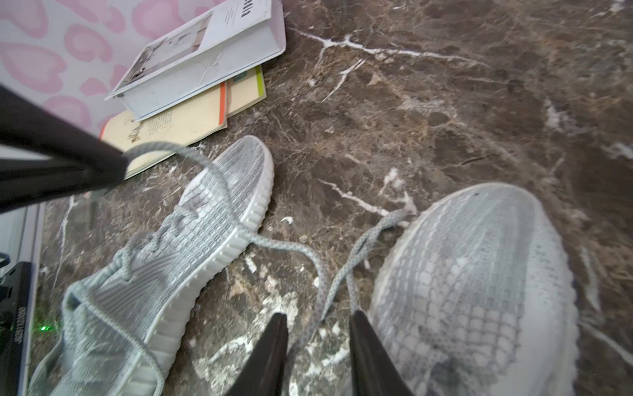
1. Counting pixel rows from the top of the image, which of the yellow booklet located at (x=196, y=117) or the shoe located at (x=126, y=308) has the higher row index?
The shoe
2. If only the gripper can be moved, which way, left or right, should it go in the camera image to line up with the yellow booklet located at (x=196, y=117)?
Left
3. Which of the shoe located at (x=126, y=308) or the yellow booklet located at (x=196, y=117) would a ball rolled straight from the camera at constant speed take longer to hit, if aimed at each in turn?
The yellow booklet
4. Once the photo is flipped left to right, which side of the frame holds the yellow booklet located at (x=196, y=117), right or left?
Right
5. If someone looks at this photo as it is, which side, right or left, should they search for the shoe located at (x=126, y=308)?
Left
